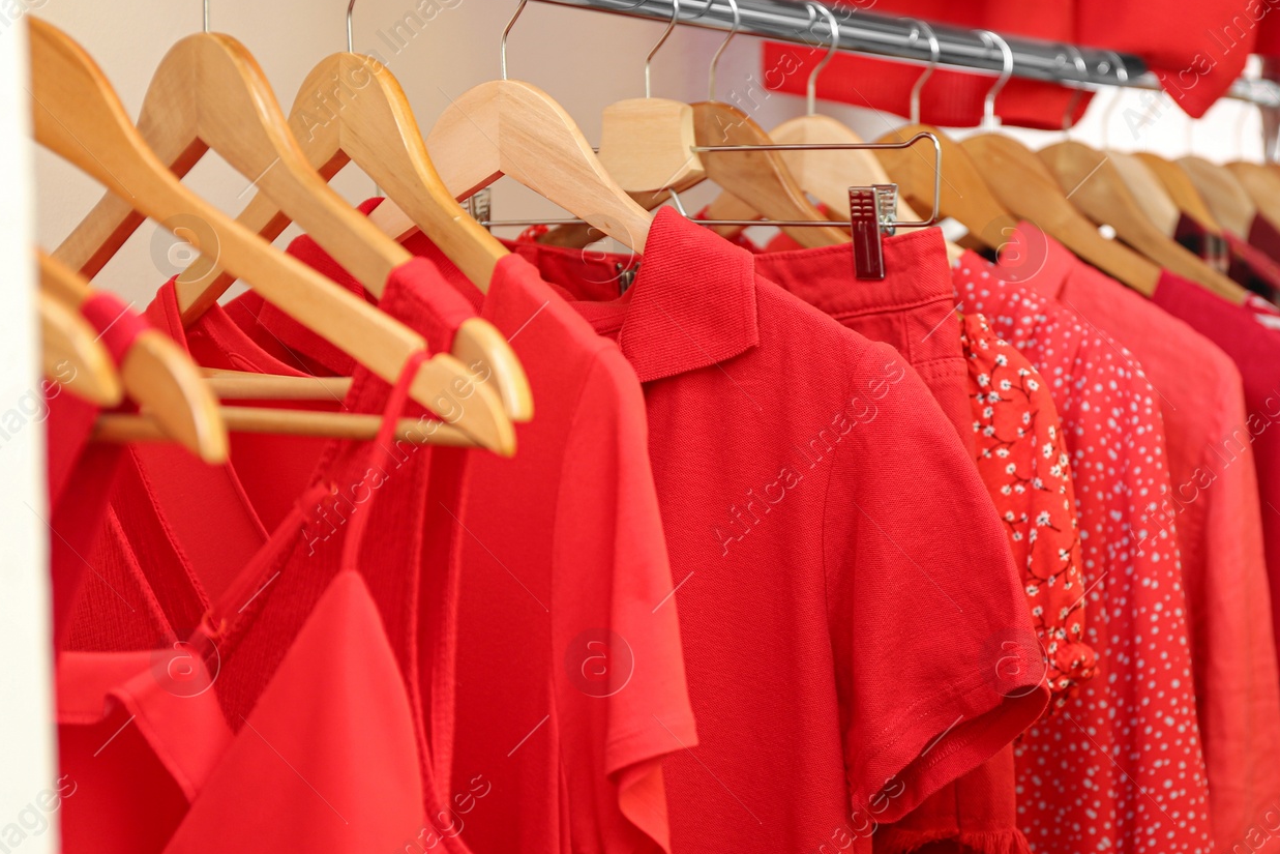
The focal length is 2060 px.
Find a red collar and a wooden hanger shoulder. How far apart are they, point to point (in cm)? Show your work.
Red collar: at (664, 296), depth ≈ 95.8 cm
Wooden hanger shoulder: at (242, 252), depth ≈ 74.2 cm
Offset in the image plane ≈ 13.7 cm
Depth offset = 95.8 - 74.2 = 21.6 cm
Distance = √(offset in the image plane² + depth offset²) = √(13.7² + 21.6²) = 25.6 cm
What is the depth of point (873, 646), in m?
0.92
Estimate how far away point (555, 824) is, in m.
0.81
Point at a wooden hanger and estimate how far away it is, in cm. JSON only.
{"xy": [399, 171], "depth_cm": 86.4}
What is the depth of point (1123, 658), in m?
1.09
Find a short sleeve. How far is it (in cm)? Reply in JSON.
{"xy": [615, 635], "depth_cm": 78.8}
